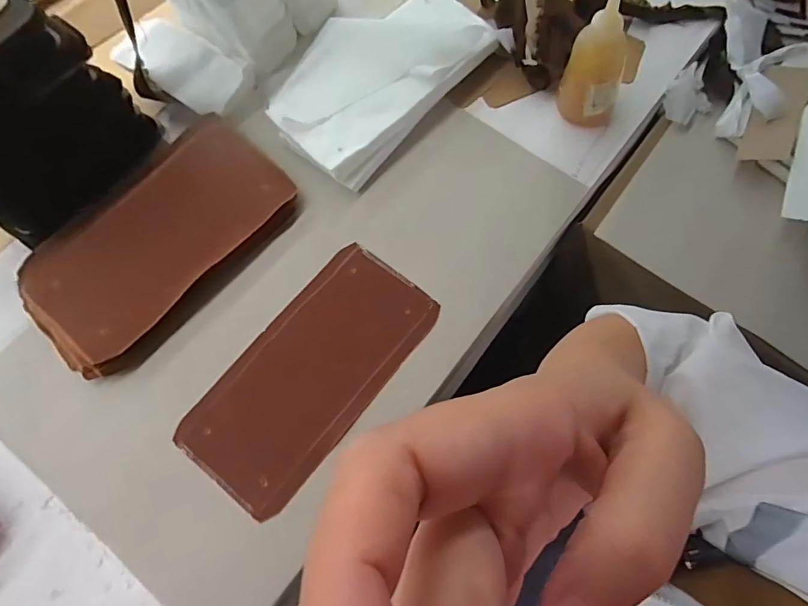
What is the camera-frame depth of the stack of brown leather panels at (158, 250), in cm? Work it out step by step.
Edges: (46, 335), (250, 140)
True span across the line of sight ≈ 28.9 cm
Span in the image = √((250 − 46)² + (335 − 140)²) = 282 px
Focal length ≈ 470 px
Distance from the camera = focal length × true span ÷ span in the image = 470 × 28.9 ÷ 282 = 48.2 cm
